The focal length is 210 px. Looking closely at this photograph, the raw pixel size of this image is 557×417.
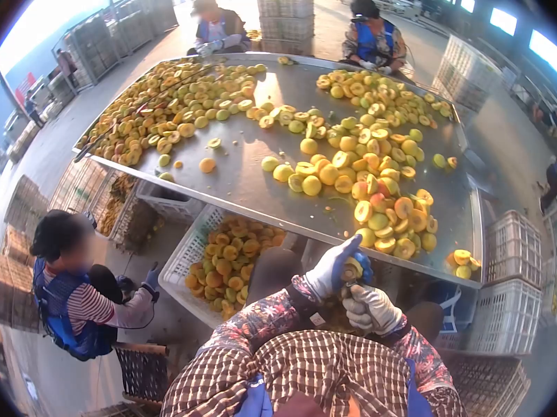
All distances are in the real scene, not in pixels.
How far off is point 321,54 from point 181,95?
189.9cm

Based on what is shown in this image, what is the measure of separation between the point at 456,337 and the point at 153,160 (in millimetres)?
1570

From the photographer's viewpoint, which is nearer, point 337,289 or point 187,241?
point 337,289

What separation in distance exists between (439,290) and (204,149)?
3.686 feet

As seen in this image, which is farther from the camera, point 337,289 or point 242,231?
point 242,231

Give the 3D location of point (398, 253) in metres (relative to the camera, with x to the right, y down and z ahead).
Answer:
(0.343, 0.127, 0.529)

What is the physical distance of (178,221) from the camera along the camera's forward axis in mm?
1060

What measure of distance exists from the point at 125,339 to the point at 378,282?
1267 millimetres

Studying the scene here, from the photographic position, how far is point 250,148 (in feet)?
2.529

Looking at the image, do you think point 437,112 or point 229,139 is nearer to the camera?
point 229,139

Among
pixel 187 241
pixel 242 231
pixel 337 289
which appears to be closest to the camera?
pixel 337 289

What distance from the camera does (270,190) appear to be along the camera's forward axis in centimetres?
68.2

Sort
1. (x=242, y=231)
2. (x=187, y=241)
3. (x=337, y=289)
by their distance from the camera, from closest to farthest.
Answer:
(x=337, y=289) < (x=187, y=241) < (x=242, y=231)

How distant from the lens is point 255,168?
2.389 ft

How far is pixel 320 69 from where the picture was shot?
1.060 meters

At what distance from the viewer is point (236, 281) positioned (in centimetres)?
79.0

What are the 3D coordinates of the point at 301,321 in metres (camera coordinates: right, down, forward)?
(0.045, 0.222, 0.378)

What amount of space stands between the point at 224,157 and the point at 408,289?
3.412 feet

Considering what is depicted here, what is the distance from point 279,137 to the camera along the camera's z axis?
0.801m

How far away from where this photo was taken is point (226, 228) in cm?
91.8

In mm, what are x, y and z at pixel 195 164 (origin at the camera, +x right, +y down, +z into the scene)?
(-309, -165, 748)

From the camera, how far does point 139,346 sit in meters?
0.538

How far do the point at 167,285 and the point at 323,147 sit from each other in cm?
80.6
